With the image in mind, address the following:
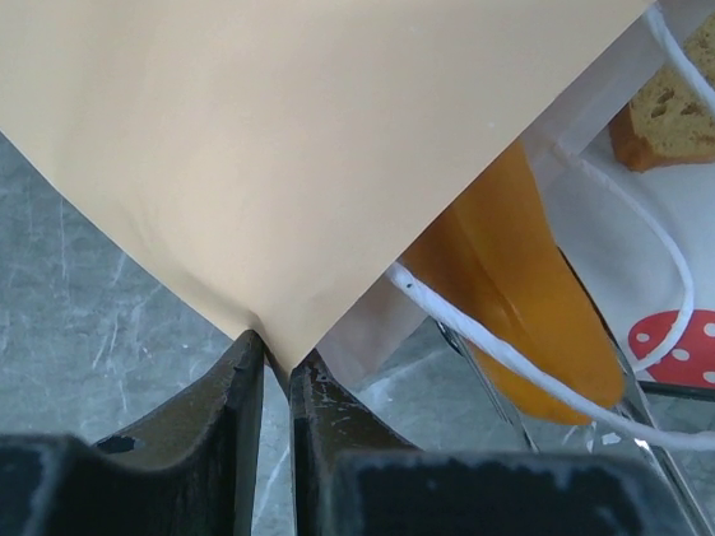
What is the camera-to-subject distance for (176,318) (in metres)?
0.32

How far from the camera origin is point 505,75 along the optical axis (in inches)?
4.56

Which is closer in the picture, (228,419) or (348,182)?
(228,419)

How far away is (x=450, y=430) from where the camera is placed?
1.008 ft

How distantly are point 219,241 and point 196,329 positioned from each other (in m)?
0.19

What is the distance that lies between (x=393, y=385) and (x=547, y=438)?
0.279ft

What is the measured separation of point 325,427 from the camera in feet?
0.26

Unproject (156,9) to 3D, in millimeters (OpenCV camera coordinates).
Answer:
(-54, -70, 143)

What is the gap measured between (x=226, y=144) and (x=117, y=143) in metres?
0.04

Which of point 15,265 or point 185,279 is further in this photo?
point 15,265

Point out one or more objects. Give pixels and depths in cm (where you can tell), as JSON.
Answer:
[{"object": "paper bag", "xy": [245, 133], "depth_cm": 13.6}, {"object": "orange loaf", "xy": [524, 311]}]

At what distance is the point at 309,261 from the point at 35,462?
0.10 meters

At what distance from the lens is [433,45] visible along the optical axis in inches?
4.67

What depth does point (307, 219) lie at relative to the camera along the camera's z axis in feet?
0.43

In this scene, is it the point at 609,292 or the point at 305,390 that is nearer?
the point at 305,390

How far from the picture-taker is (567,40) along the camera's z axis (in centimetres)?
11.2

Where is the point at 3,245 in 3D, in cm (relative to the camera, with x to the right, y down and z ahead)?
(-22.5, -1.5, 32.7)

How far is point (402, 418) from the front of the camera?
1.016 ft
